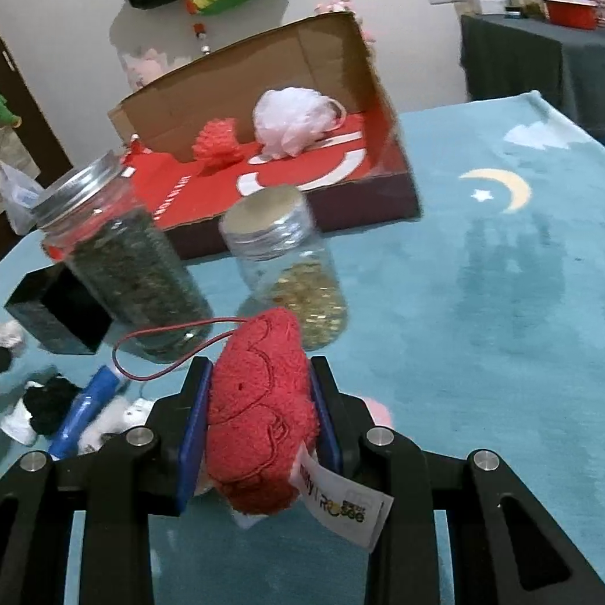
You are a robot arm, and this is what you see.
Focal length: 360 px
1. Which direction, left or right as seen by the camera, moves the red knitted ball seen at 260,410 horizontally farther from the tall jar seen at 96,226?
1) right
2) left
1
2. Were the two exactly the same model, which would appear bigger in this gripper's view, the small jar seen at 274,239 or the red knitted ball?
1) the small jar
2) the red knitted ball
2
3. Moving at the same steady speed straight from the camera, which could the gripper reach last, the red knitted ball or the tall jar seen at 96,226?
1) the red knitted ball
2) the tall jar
2
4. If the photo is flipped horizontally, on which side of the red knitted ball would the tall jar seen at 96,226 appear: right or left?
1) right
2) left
1
